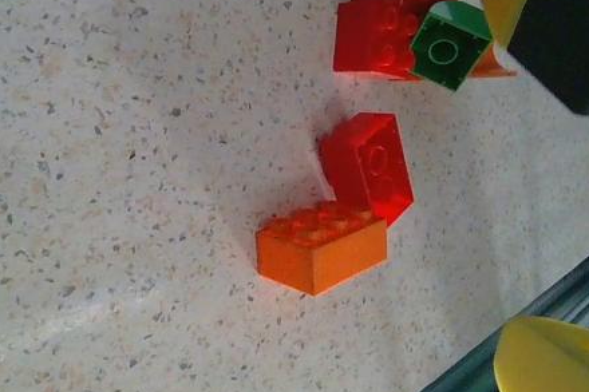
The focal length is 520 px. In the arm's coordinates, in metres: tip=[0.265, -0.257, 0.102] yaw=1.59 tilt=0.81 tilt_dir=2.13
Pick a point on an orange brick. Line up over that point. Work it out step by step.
Orange brick: pixel (324, 249)
Where the gripper would land: (45, 242)
Error right in the image ≈ 0.095 m
Error up in the image ≈ -0.013 m
Image right, in the arm's axes = (cos(yaw), sin(yaw)) = (cos(1.59), sin(1.59)) = (-0.019, 1.000)
Image up, in the arm's axes = (-sin(yaw), cos(yaw)) = (-1.000, -0.019)
Move = error right · image right + error up · image up = 0.095 · (-0.019, 1.000) + (-0.013) · (-1.000, -0.019) = (0.011, 0.095) m
Target = tip + move = (0.265, -0.257) + (0.011, 0.095) = (0.276, -0.162) m
Distance to move = √(0.011² + 0.095²) = 0.096 m
Lined up to begin with (within 0.02 m)? 0.096 ≥ 0.02, so no
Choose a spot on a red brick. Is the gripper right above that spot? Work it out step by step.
Red brick: pixel (368, 166)
Where the gripper would land: (45, 242)
Error right in the image ≈ 0.135 m
Error up in the image ≈ 0.014 m
Image right, in the arm's axes = (cos(yaw), sin(yaw)) = (cos(1.59), sin(1.59)) = (-0.019, 1.000)
Image up, in the arm's axes = (-sin(yaw), cos(yaw)) = (-1.000, -0.019)
Move = error right · image right + error up · image up = 0.135 · (-0.019, 1.000) + 0.014 · (-1.000, -0.019) = (-0.017, 0.135) m
Target = tip + move = (0.265, -0.257) + (-0.017, 0.135) = (0.248, -0.122) m
Distance to move = √((-0.017)² + 0.135²) = 0.136 m
Lined up (within 0.02 m)? 0.136 ≥ 0.02, so no
